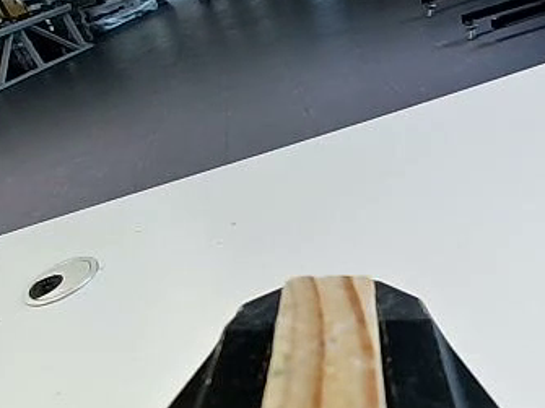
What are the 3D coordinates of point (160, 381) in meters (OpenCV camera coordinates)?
(-0.063, 0.099, 0.273)

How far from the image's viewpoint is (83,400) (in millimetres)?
280

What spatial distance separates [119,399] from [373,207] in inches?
8.24

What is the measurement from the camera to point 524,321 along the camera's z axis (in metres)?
0.226

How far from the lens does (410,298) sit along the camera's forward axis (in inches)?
3.10

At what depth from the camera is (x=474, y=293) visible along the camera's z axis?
9.96 inches

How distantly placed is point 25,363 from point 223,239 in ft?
0.513

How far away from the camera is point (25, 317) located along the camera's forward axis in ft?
1.249

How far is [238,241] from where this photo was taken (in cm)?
37.8

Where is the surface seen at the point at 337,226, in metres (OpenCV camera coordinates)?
(0.047, 0.016, 0.352)

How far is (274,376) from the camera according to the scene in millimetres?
65

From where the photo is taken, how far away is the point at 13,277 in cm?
44.2

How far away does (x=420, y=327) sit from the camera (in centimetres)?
7.1

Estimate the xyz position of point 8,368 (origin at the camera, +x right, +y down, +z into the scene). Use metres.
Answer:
(-0.172, 0.108, 0.332)

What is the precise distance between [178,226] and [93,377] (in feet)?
0.528

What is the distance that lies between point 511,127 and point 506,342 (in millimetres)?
229

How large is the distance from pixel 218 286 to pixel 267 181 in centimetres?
14.1
